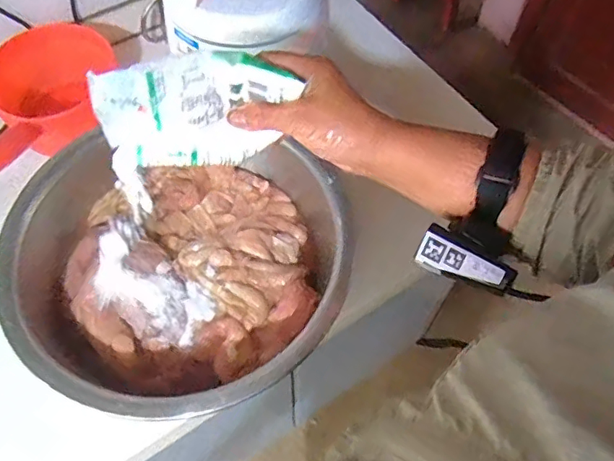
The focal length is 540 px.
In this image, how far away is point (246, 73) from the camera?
0.403 metres

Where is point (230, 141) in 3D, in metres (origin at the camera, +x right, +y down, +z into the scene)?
(-0.063, -0.073, 0.449)

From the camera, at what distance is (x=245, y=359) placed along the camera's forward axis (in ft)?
1.936

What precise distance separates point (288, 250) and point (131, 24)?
499mm

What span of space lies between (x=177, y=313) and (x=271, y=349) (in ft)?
0.359

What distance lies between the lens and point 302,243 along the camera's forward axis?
26.21 inches

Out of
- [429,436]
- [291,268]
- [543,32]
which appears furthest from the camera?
[543,32]

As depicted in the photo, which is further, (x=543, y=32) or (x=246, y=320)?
(x=543, y=32)

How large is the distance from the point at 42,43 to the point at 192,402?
53.7 cm

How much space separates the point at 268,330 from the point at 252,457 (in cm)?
83.1

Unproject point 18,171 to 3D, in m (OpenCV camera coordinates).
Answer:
(-0.393, -0.080, 0.742)

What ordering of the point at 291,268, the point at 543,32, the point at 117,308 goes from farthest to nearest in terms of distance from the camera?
1. the point at 543,32
2. the point at 291,268
3. the point at 117,308

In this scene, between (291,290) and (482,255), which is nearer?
(482,255)

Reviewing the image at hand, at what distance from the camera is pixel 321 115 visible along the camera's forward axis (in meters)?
0.412

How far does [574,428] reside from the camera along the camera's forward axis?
7.12 inches

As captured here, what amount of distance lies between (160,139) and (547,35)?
1836 millimetres

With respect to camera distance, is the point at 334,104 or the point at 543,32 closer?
the point at 334,104

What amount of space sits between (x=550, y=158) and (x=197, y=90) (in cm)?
25.9

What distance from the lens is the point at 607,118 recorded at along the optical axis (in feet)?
6.739

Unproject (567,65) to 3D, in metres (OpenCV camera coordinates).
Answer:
(0.928, -0.588, 1.942)

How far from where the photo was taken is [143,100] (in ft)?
1.291

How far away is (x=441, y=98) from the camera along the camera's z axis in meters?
0.850

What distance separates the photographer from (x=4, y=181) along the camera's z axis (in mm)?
730
